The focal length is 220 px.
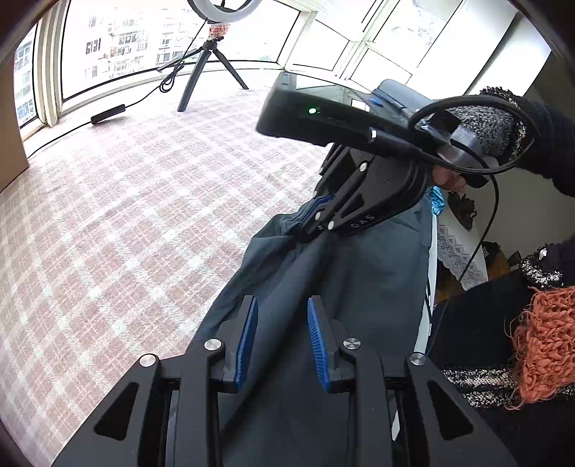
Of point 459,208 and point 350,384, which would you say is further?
point 459,208

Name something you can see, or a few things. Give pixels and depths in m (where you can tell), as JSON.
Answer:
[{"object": "tripod", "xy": [196, 76], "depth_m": 0.305}, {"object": "dark navy garment", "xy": [359, 280]}]

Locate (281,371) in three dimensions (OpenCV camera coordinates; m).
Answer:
(-0.002, 0.109, 0.165)

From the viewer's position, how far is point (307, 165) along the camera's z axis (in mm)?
369

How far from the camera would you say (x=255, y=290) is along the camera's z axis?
20.4 centimetres

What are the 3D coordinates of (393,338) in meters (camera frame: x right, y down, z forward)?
(0.133, 0.114, 0.224)

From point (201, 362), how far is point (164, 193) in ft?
0.75

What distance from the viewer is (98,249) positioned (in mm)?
167

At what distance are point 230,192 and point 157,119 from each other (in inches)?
8.79

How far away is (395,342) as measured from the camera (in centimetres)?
22.1

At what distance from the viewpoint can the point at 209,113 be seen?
1.182 feet

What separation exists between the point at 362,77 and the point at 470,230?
1.31 m

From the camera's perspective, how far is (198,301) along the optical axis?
0.19 metres

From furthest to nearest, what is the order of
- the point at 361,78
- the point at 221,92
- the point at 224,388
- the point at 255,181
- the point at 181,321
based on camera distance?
the point at 361,78 > the point at 221,92 > the point at 255,181 > the point at 181,321 > the point at 224,388

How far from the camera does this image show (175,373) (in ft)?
0.20

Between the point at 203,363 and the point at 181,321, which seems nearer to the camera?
the point at 203,363

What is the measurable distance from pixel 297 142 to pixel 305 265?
0.29 meters

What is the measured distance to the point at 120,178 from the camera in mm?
218
